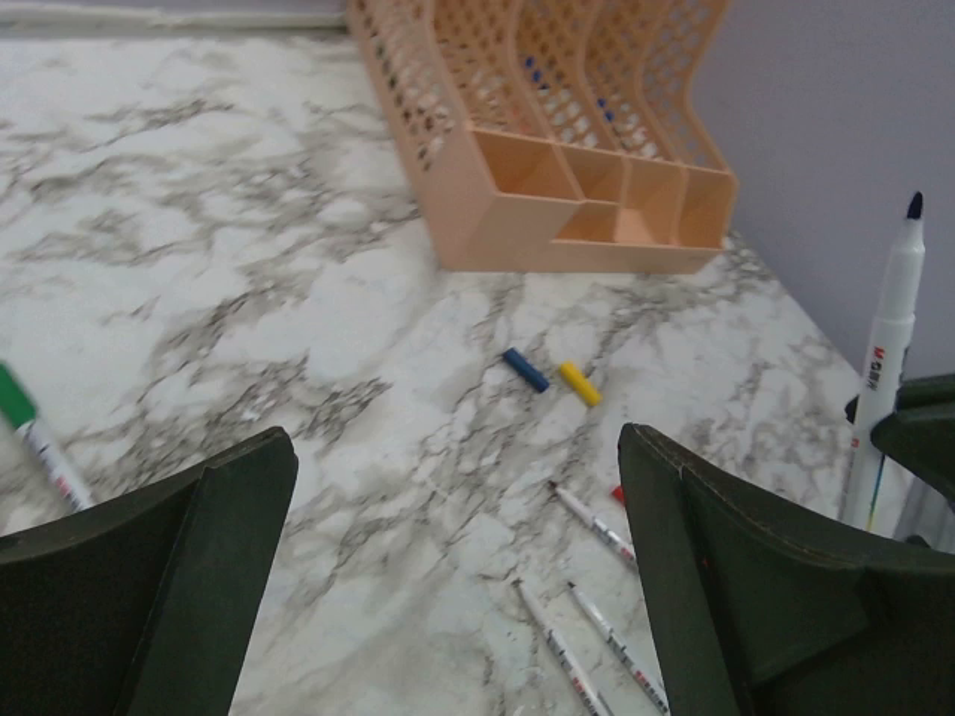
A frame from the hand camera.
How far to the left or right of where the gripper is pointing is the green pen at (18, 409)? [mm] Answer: 210 mm to the left.
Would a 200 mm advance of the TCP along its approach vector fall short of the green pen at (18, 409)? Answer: No.
